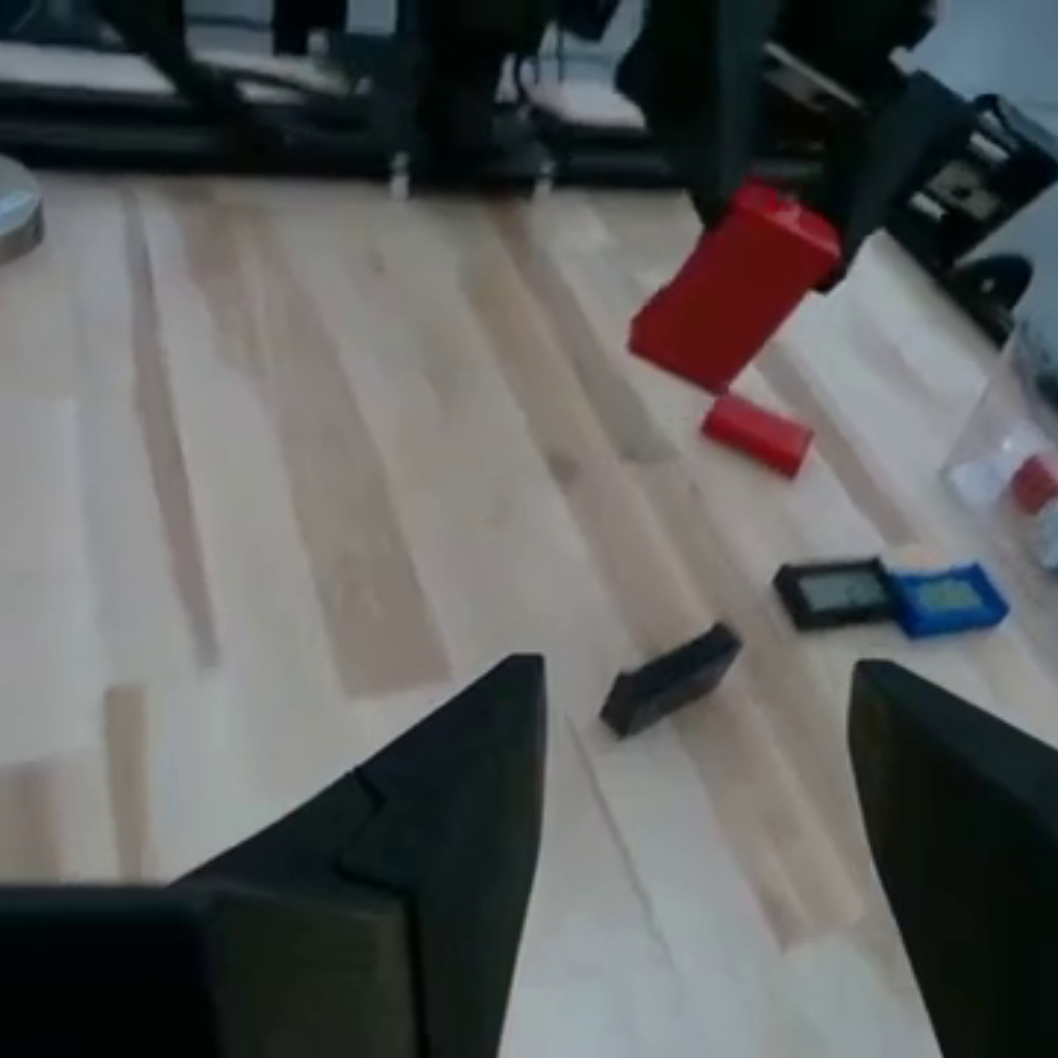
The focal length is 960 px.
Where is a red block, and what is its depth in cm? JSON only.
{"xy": [765, 254], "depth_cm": 26.7}
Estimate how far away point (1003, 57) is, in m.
4.15
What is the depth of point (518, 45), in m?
0.65
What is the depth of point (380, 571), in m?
0.44
